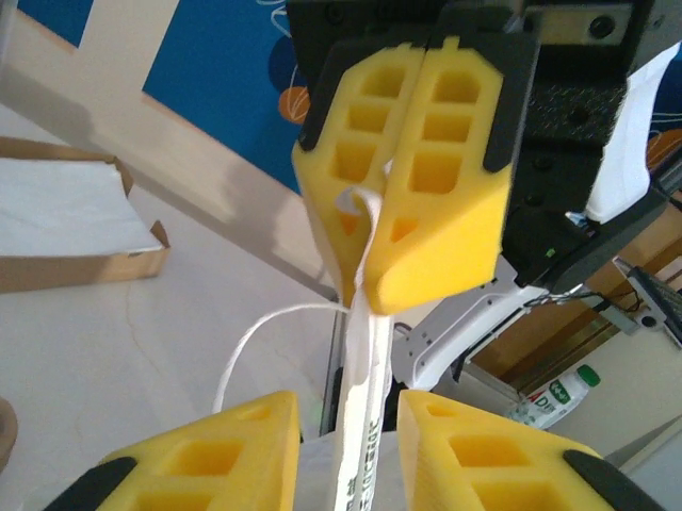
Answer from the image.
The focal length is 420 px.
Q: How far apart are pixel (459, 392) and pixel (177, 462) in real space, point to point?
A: Somewhere around 0.901m.
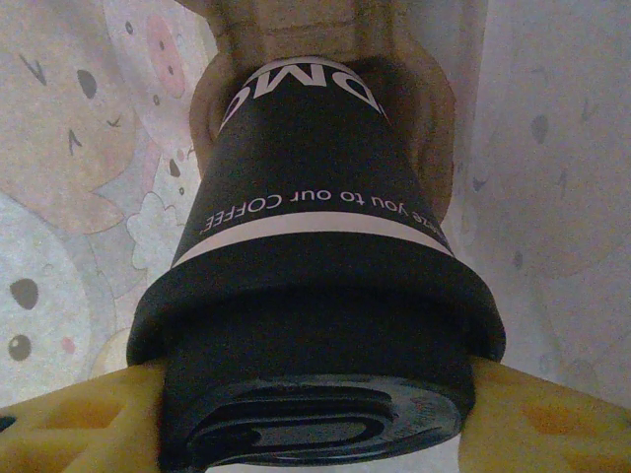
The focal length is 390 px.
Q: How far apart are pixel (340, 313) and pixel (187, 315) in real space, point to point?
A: Somewhere around 0.030m.
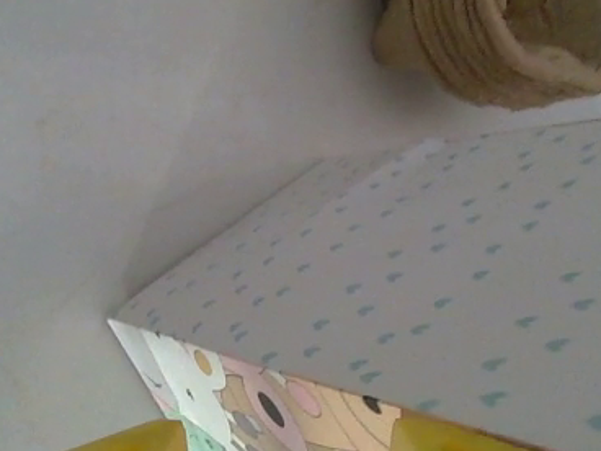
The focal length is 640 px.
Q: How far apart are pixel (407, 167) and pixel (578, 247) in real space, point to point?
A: Somewhere around 0.093m.
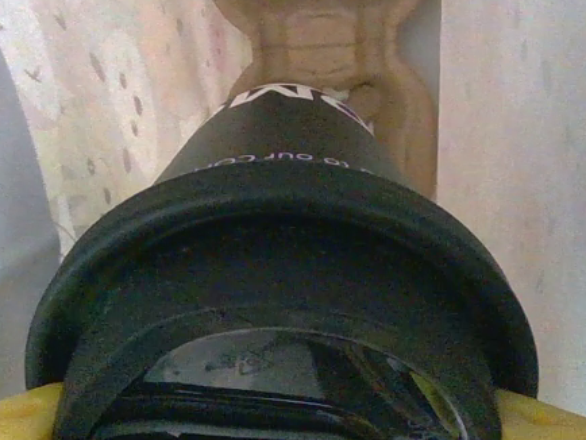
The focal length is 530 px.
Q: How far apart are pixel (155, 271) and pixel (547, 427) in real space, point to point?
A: Somewhere around 0.061m.
